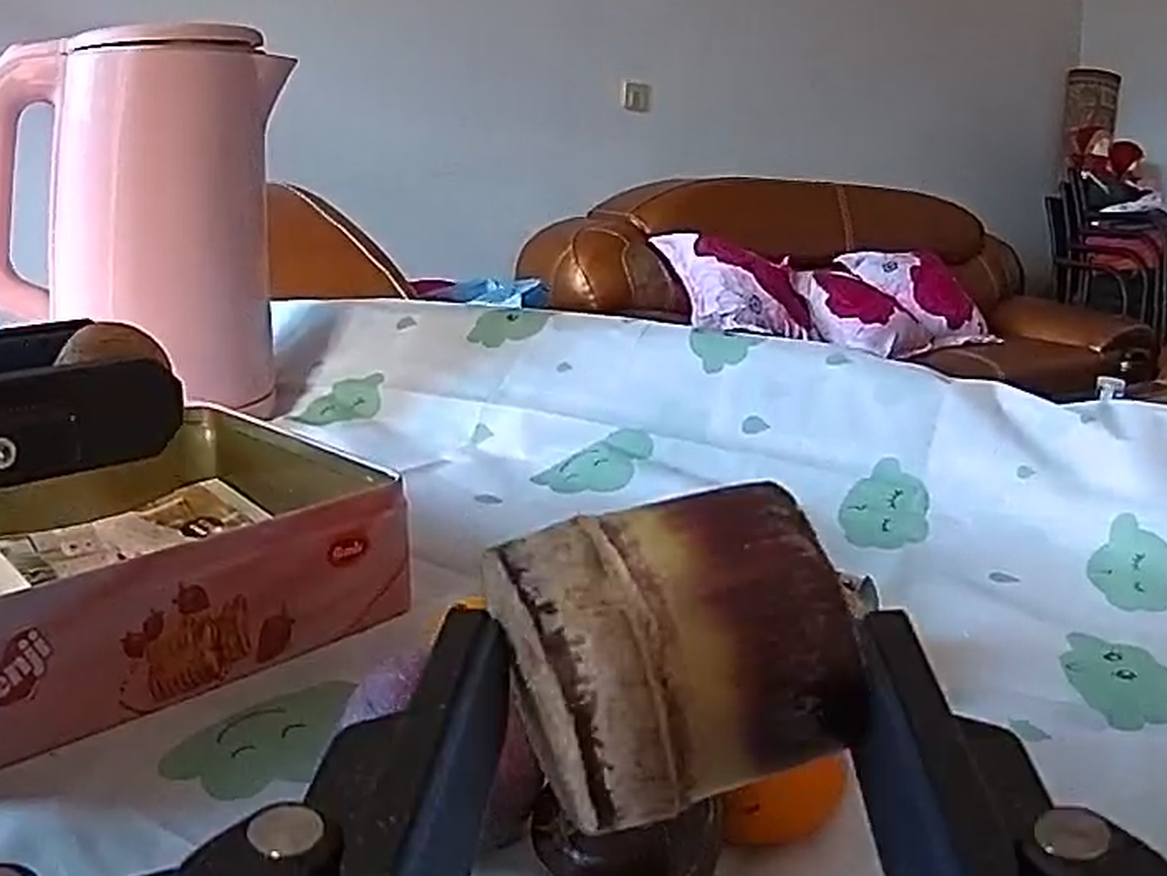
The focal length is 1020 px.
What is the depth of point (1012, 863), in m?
0.073
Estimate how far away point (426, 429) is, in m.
0.551
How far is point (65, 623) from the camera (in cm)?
23.4
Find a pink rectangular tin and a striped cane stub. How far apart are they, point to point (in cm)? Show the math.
Pink rectangular tin: pixel (128, 640), depth ≈ 25.1 cm
Striped cane stub: pixel (669, 653), depth ≈ 9.9 cm
Offset in the image plane ≈ 16.0 cm
Depth offset = 25.1 - 9.9 = 15.2 cm
Total distance = √(offset in the image plane² + depth offset²) = √(16.0² + 15.2²) = 22.1 cm
